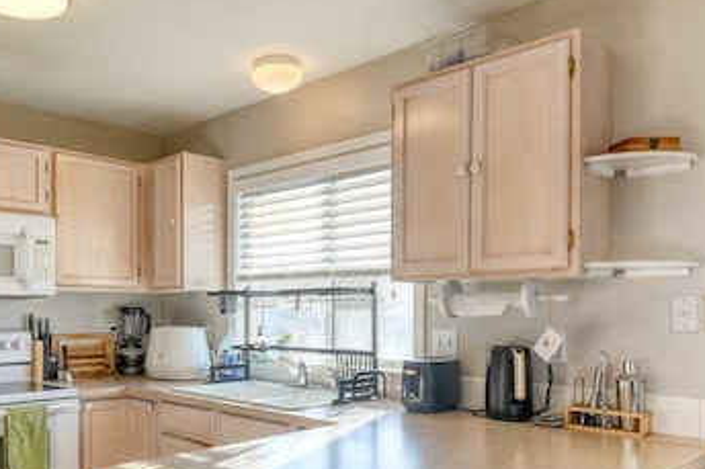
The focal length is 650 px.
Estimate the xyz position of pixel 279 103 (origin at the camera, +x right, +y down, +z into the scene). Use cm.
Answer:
(-40, -69, 348)

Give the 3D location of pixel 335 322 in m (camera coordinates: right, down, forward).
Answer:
(-0.10, 0.44, 3.18)

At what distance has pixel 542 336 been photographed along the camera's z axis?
2.33m

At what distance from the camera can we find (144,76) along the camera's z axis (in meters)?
3.12

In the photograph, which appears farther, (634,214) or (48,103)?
(48,103)

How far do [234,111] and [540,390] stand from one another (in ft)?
7.42

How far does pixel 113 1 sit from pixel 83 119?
63.3 inches

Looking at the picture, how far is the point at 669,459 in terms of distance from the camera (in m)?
1.82

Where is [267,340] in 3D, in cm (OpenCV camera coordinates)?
(-47, 58, 347)

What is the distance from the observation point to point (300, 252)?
133 inches

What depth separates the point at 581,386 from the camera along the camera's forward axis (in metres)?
2.31

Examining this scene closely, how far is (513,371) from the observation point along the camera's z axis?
232 cm

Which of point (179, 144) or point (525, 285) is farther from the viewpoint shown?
point (179, 144)

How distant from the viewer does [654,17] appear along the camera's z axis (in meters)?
2.31

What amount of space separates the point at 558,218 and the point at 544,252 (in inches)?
4.4

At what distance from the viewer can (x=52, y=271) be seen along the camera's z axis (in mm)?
3098

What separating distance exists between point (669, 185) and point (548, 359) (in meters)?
0.65

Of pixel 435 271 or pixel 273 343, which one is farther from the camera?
pixel 273 343

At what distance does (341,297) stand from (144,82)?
1.46m

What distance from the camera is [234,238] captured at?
367cm

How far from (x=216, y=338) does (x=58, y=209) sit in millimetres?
1155

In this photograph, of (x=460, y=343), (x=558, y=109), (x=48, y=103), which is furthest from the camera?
(x=48, y=103)

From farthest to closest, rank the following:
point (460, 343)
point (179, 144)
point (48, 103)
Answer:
point (179, 144), point (48, 103), point (460, 343)
